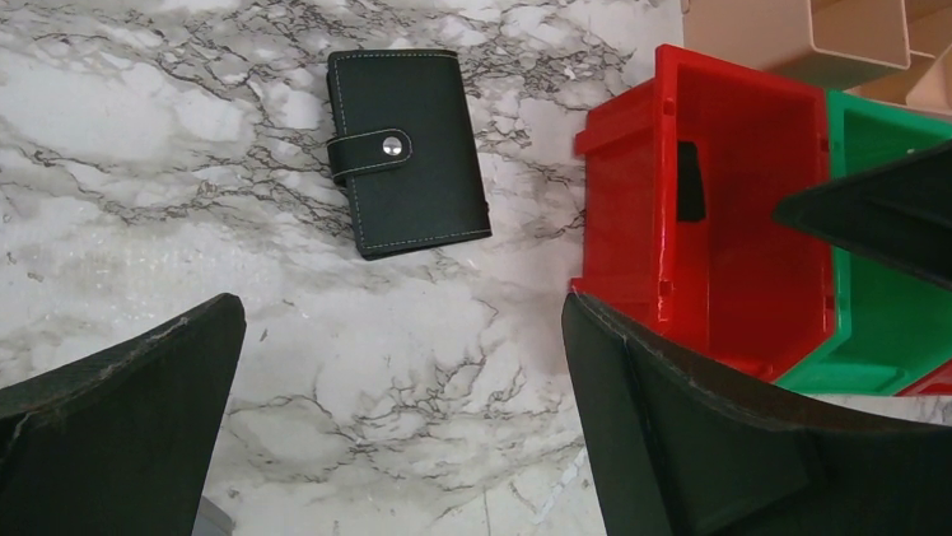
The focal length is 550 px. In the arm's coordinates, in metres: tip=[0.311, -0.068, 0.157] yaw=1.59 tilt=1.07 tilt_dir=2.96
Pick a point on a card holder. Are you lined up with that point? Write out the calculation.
Card holder: pixel (401, 147)
Spot straight below the gripper: (322, 316)
Gap right in the image: about 0.033 m
Gap up in the image: about 0.084 m
Image right, in the arm's axes = (cos(yaw), sin(yaw)) = (cos(1.59), sin(1.59)) = (-0.019, 1.000)
Image up, in the arm's axes = (-sin(yaw), cos(yaw)) = (-1.000, -0.019)
Move = gap right * image right + gap up * image up = 0.033 * (-0.019, 1.000) + 0.084 * (-1.000, -0.019) = (-0.085, 0.031) m
Goal = tip + move = (0.311, -0.068) + (-0.085, 0.031) = (0.226, -0.037) m
Length of the move = sqrt((-0.085)^2 + 0.031^2) = 0.090 m
Lined up (within 0.02 m)? 0.090 >= 0.02, so no
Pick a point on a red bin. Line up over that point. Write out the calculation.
Red bin: pixel (705, 144)
Spot straight below the gripper: (322, 316)
Gap right in the image: about 0.249 m
Gap up in the image: about 0.114 m
Image right, in the arm's axes = (cos(yaw), sin(yaw)) = (cos(1.59), sin(1.59)) = (-0.019, 1.000)
Image up, in the arm's axes = (-sin(yaw), cos(yaw)) = (-1.000, -0.019)
Move = gap right * image right + gap up * image up = 0.249 * (-0.019, 1.000) + 0.114 * (-1.000, -0.019) = (-0.119, 0.247) m
Goal = tip + move = (0.311, -0.068) + (-0.119, 0.247) = (0.192, 0.179) m
Length of the move = sqrt((-0.119)^2 + 0.247^2) = 0.274 m
Lined up to begin with (within 0.02 m)? 0.274 >= 0.02, so no
